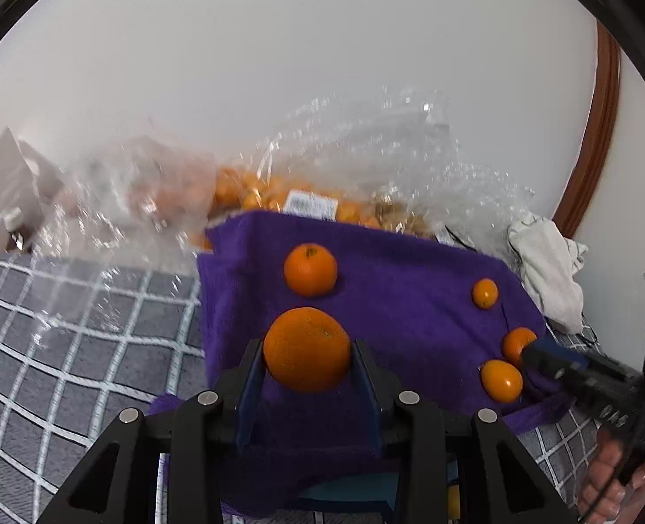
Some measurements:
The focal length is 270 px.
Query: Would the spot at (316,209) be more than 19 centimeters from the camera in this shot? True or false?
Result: true
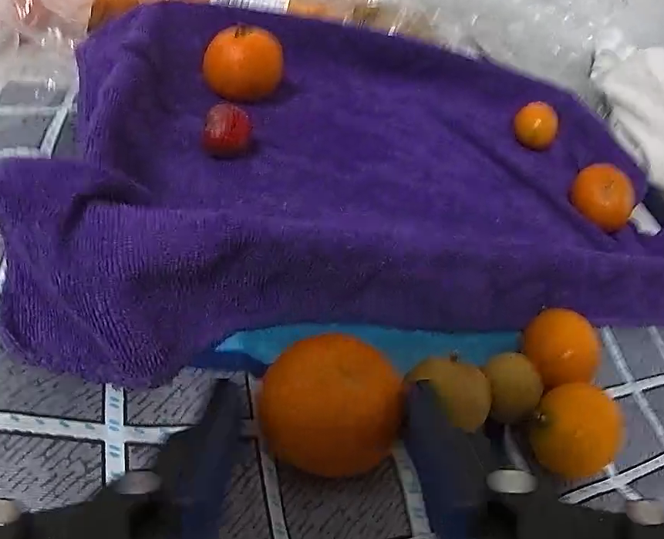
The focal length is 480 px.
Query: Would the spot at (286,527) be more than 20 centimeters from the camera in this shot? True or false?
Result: false
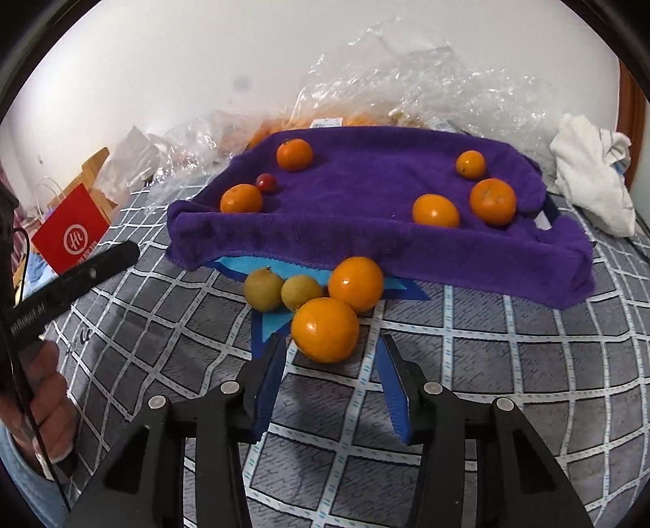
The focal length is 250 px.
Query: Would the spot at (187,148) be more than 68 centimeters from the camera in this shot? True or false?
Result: false
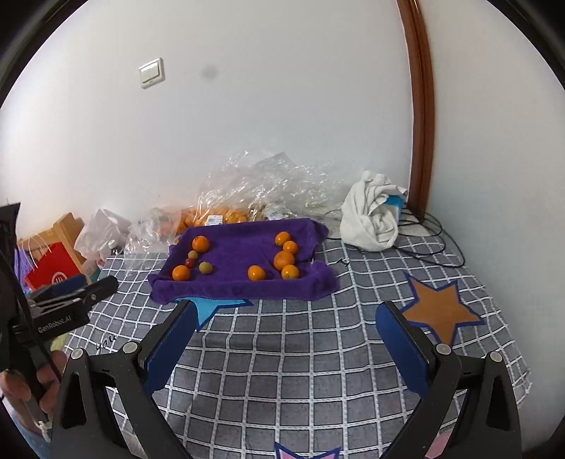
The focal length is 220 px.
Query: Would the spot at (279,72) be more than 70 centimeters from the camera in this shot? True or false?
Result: false
